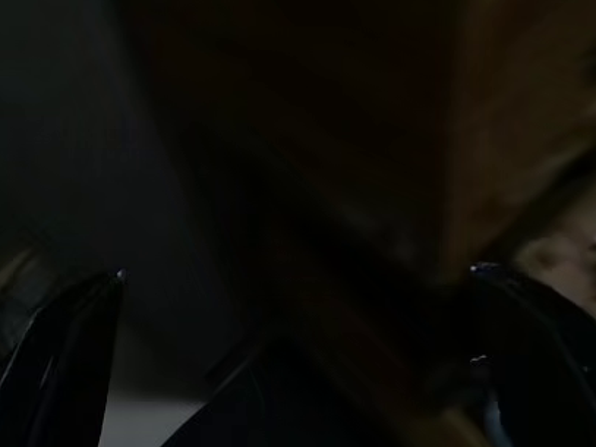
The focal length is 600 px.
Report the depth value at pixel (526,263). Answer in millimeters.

473 millimeters

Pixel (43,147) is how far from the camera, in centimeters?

47.0 centimeters

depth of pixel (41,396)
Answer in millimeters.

74 millimeters

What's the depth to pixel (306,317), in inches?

32.3 inches

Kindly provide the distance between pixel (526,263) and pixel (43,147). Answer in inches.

15.7 inches

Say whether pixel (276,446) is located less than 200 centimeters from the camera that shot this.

yep

